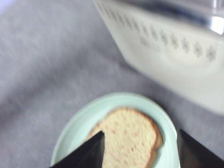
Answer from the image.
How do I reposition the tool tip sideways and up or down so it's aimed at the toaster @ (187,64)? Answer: 0.054m right; 0.010m up
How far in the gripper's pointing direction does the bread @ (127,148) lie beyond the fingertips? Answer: about 0.148m
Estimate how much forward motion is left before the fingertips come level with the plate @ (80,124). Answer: about 0.206m
